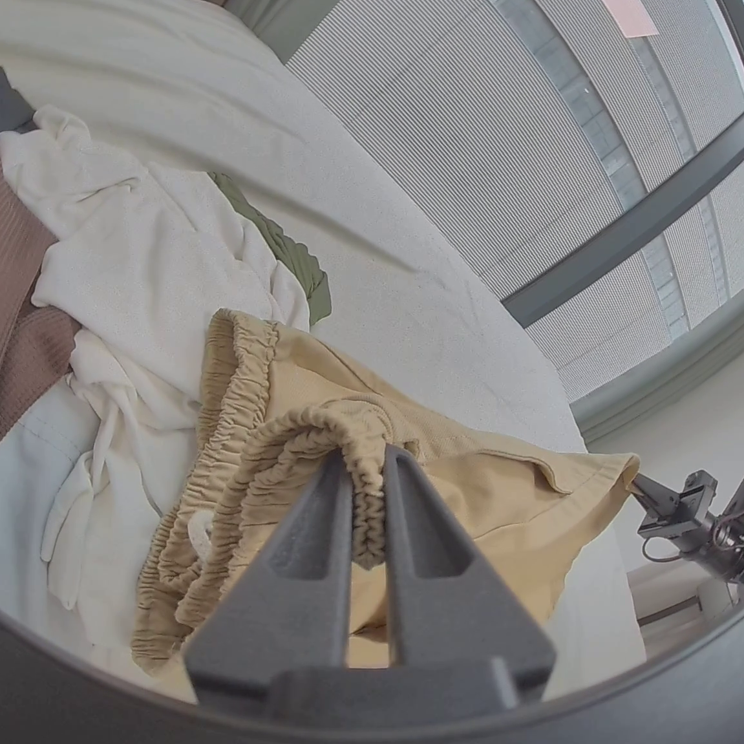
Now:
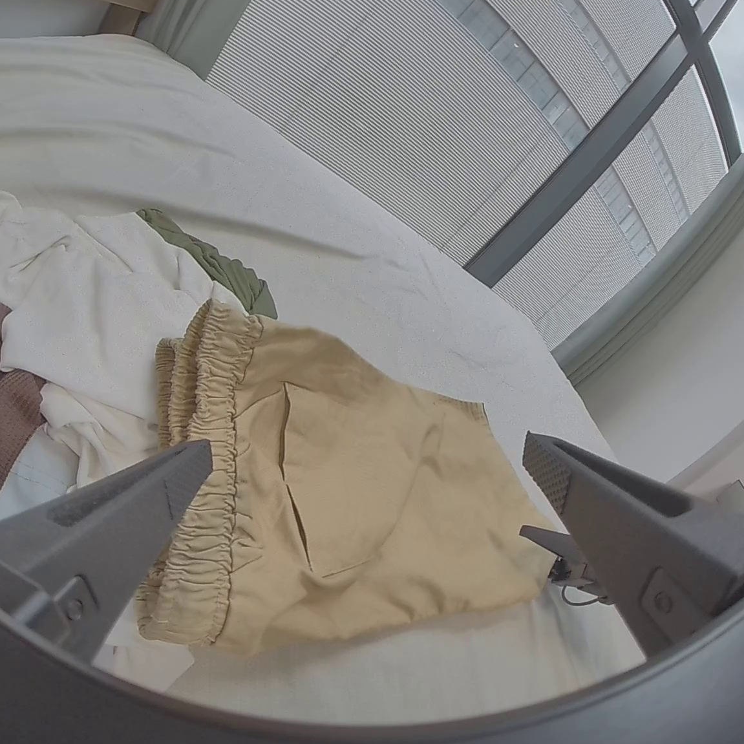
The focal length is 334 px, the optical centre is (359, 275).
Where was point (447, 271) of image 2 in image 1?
[487, 303]
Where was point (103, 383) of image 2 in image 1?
[148, 344]
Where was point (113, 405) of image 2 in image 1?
[154, 371]
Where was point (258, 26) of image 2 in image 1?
[346, 22]
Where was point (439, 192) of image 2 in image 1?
[493, 222]
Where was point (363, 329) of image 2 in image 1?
[407, 344]
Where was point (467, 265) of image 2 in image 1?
[504, 302]
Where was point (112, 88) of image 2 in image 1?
[198, 49]
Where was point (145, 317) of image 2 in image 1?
[205, 281]
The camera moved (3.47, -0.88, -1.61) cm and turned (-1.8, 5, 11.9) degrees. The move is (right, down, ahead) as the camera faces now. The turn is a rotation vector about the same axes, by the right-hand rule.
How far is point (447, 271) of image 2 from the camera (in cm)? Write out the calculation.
Same point in image 1: (487, 303)
Lens distortion: small
Without the rotation = (487, 303) rotated by (1.8, -5, -11.9) degrees = (456, 269)
Disparity in x = 456 - 447 = 9 px, too small to triangulate
Depth ≈ 106.4 cm
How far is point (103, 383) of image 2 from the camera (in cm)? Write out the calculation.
Same point in image 1: (148, 344)
Lens distortion: too large to triangulate
Depth ≈ 14.4 cm
